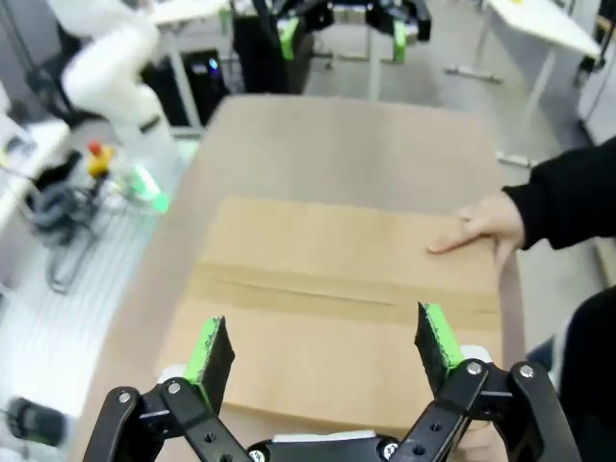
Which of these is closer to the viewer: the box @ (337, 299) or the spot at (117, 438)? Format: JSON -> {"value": "spot at (117, 438)"}
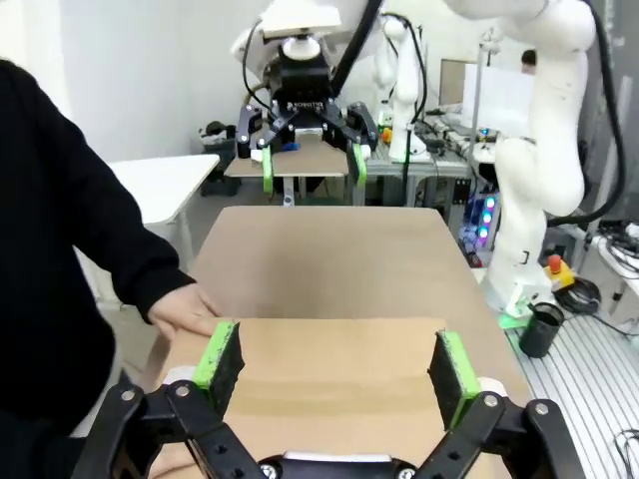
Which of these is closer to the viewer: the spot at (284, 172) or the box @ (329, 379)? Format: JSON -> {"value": "box @ (329, 379)"}
